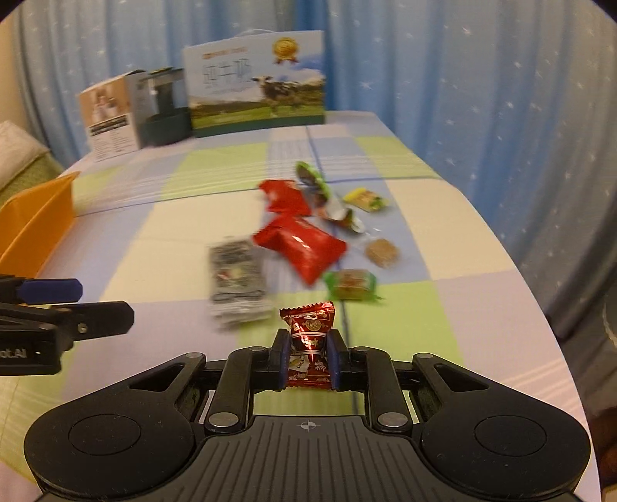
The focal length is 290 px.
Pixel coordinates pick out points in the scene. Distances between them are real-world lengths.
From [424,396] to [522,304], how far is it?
0.187 m

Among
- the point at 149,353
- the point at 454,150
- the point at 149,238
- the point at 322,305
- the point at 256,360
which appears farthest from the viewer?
the point at 454,150

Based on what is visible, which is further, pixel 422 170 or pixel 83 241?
pixel 422 170

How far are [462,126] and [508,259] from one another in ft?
1.859

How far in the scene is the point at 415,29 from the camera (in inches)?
18.79

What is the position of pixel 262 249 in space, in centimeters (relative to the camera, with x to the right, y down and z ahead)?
(-4.1, -1.6, 25.4)

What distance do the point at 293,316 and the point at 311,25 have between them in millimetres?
782

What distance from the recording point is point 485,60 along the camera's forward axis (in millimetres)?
468

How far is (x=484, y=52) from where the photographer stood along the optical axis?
1.490 feet

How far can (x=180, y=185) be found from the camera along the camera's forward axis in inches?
14.21

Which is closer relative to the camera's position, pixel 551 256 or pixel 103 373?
pixel 103 373

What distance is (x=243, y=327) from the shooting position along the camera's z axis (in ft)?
0.640

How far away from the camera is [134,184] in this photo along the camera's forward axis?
1.261ft

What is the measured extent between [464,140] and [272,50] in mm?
532

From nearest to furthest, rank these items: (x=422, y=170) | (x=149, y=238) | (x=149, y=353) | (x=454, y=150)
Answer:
(x=149, y=353)
(x=149, y=238)
(x=422, y=170)
(x=454, y=150)

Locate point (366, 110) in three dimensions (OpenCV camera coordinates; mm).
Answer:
(152, -407, 663)

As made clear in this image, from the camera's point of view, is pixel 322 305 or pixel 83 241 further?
pixel 83 241

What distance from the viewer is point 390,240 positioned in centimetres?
25.7

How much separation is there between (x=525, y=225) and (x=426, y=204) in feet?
2.554

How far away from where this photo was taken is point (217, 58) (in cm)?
42.3

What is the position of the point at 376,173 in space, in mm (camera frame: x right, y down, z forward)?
(88, -122, 355)

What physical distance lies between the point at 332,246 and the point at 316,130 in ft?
1.189

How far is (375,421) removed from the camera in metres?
0.057
